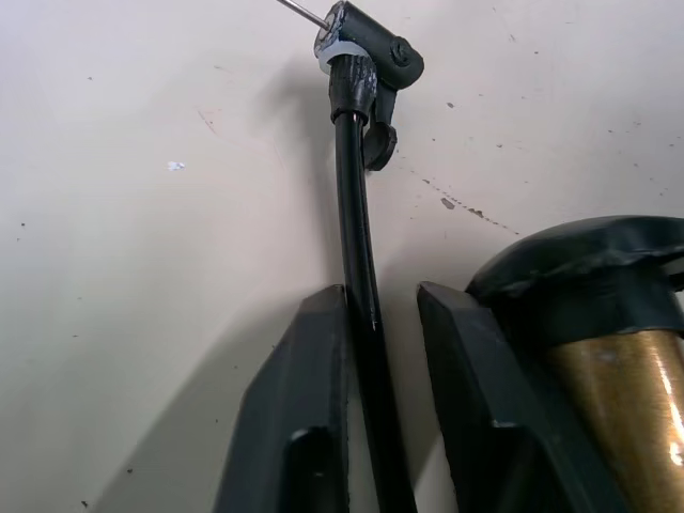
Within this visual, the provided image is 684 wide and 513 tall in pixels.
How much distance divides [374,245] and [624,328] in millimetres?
57

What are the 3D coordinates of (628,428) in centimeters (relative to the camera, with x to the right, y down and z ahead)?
(4.7, 2.7, 6.7)

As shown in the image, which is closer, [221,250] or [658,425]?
[658,425]

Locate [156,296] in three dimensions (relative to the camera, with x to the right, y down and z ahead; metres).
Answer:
(-0.042, 0.009, 0.096)

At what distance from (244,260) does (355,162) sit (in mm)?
36

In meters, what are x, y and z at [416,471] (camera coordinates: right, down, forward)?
(0.016, 0.044, 0.086)

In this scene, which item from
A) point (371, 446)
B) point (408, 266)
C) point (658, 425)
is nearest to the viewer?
point (658, 425)

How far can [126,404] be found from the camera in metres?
0.086

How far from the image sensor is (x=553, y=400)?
0.204ft

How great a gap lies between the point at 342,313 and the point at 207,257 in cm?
3.7

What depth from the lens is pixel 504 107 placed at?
0.133m

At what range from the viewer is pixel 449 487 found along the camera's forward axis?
0.084 m

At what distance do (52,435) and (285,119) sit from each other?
0.094m

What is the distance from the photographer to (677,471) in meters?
0.063

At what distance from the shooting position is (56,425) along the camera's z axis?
8.4 cm

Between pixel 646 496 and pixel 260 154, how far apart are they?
0.107m

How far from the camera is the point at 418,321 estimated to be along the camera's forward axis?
0.101 m

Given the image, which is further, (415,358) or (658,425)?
(415,358)

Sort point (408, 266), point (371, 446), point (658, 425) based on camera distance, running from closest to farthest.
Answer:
point (658, 425), point (371, 446), point (408, 266)

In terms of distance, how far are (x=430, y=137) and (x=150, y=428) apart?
10.4cm

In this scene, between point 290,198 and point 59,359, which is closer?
point 59,359

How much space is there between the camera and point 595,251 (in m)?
0.073

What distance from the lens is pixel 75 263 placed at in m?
0.099
